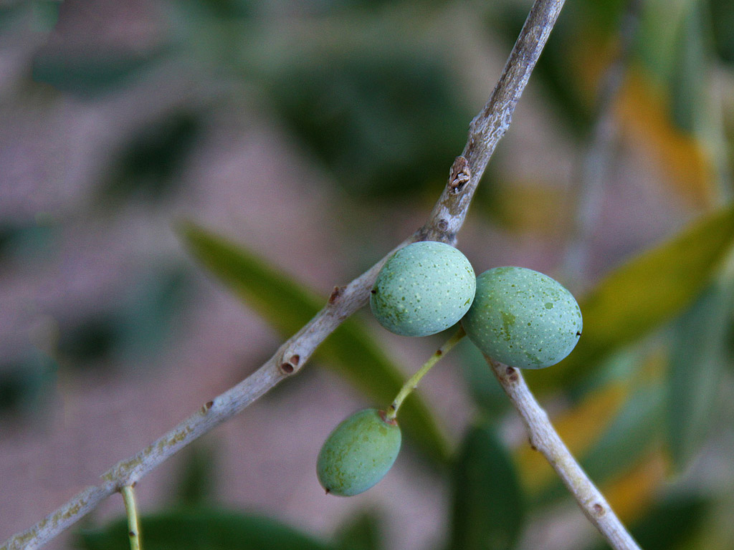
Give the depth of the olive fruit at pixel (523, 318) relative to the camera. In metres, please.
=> 0.136 m
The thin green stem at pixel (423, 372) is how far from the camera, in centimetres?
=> 13.7 cm
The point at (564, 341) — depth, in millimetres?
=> 139 mm
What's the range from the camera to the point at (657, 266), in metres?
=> 0.197 m
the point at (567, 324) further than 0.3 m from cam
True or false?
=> false
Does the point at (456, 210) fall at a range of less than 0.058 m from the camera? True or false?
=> false
